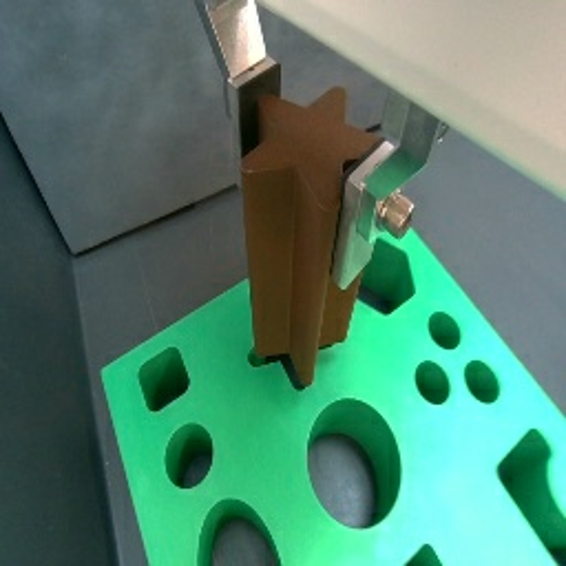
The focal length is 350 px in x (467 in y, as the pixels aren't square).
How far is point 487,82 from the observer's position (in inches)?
2.37

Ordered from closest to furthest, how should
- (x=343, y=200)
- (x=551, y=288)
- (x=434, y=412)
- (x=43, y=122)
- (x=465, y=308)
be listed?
1. (x=343, y=200)
2. (x=434, y=412)
3. (x=465, y=308)
4. (x=43, y=122)
5. (x=551, y=288)

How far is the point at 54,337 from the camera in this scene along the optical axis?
0.790 ft

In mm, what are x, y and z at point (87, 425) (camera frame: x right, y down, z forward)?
(-130, 72, 236)

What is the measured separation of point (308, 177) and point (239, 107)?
4.2 cm

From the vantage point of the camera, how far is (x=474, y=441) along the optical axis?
0.196 m

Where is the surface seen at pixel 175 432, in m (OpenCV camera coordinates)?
(-0.057, 0.062, 0.195)

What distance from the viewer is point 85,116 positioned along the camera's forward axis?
0.289 metres

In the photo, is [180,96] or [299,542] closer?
[299,542]

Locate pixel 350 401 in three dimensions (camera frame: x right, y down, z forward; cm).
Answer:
(4.4, 5.2, 20.8)

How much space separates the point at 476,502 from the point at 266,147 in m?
0.175

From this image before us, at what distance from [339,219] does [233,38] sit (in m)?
0.067

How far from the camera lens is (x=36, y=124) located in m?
0.278

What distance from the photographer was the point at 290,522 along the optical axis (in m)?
0.175

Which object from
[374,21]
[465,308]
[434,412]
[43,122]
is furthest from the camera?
[43,122]

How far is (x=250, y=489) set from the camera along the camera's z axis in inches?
7.17

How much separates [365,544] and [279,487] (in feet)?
0.156

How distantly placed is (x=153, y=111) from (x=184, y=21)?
0.217 feet

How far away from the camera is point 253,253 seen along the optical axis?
0.473 ft

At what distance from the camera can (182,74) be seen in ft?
1.020

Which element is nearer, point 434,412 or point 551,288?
point 434,412

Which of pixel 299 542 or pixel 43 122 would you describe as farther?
pixel 43 122

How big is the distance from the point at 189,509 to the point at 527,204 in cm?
38.0
